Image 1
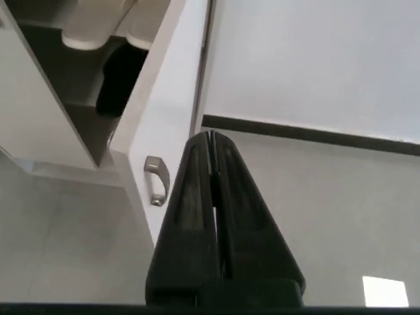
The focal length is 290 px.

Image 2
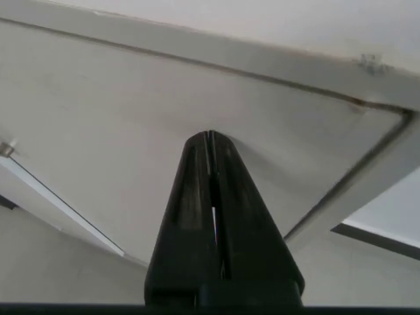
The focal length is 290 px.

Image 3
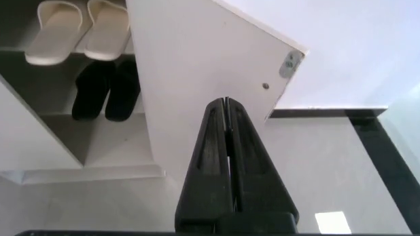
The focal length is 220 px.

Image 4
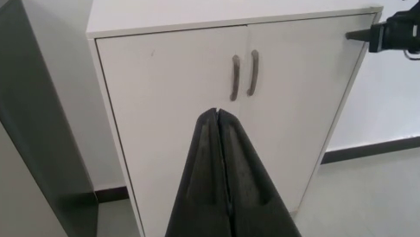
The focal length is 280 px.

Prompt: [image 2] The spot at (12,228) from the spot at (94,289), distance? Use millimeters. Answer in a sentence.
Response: I get 361 mm.

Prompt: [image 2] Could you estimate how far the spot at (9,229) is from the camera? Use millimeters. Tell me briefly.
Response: Roughly 892 mm from the viewpoint.

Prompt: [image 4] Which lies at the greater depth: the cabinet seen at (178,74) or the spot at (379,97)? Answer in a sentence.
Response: The spot at (379,97) is further away.

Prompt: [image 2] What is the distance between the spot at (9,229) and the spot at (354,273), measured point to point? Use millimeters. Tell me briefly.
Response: Approximately 1058 mm.

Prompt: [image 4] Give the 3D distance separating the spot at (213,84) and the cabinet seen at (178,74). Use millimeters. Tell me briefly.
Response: About 70 mm, straight-line.

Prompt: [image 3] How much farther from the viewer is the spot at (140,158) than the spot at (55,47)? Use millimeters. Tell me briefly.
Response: Around 422 mm, I think.

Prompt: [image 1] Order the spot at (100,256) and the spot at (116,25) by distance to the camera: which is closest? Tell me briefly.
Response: Looks like the spot at (116,25).

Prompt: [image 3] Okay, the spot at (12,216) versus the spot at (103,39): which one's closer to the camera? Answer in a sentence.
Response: The spot at (103,39) is closer to the camera.

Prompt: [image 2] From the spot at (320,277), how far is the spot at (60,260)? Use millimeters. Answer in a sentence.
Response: My estimate is 752 mm.

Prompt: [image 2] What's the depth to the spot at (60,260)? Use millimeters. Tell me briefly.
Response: Maybe 834 mm.

